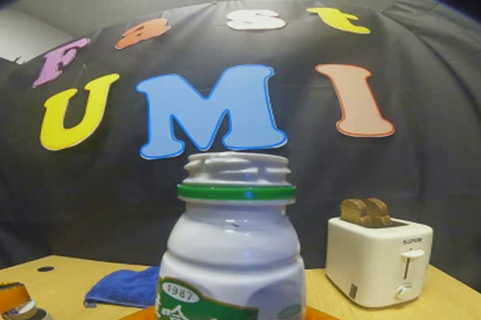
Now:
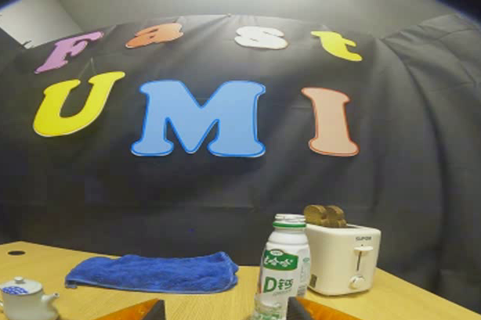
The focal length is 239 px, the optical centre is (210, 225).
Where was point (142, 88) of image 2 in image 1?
[139, 87]
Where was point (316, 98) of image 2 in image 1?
[334, 74]
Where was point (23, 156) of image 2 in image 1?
[38, 171]
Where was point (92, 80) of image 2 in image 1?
[88, 86]
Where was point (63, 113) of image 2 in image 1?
[65, 124]
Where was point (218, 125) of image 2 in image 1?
[229, 116]
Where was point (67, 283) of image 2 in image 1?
[87, 302]
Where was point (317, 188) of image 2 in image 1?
[354, 177]
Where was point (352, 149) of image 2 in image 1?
[387, 127]
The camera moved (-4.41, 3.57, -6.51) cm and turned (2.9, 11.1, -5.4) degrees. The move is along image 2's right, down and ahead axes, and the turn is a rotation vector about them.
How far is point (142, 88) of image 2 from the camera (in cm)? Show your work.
In image 1: (139, 87)
Lens distortion: too large to triangulate
Depth ≈ 55.5 cm
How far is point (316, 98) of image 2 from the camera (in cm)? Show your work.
In image 1: (334, 74)
Lens distortion: too large to triangulate
Depth ≈ 54.6 cm
